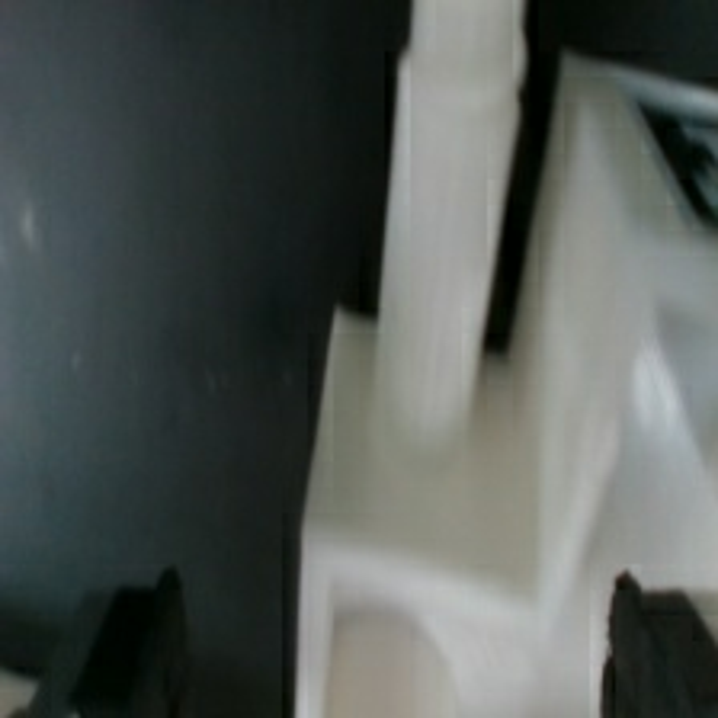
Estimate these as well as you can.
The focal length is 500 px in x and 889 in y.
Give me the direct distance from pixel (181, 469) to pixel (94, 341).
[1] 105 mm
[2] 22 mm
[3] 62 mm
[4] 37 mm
2
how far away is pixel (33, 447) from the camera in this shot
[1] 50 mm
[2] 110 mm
2
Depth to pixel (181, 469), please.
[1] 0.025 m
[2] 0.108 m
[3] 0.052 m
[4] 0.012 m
2
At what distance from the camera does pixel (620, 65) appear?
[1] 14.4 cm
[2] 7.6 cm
2
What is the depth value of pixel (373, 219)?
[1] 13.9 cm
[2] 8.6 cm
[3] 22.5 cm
2
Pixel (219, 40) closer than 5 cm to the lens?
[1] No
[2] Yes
1
